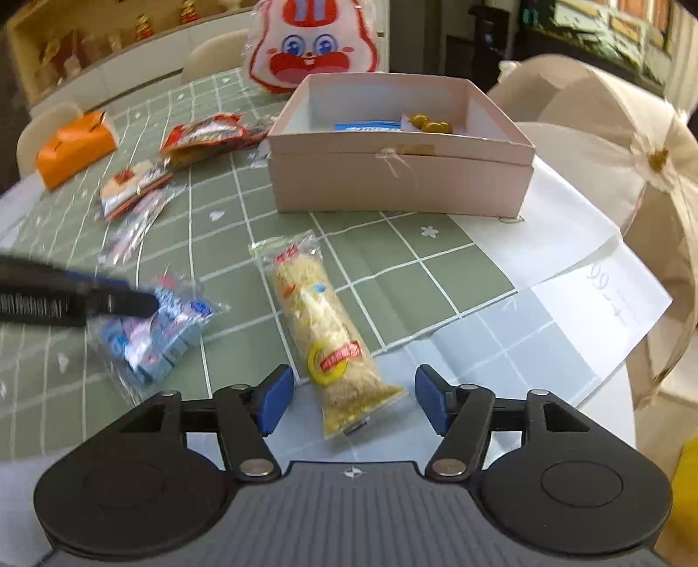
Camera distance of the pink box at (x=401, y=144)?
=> approximately 0.202 m
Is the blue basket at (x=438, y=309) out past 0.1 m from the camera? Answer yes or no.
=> no blue basket in view
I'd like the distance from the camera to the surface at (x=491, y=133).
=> approximately 0.268 m
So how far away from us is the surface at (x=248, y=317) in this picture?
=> approximately 0.191 m
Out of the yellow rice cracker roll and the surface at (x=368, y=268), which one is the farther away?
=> the surface at (x=368, y=268)
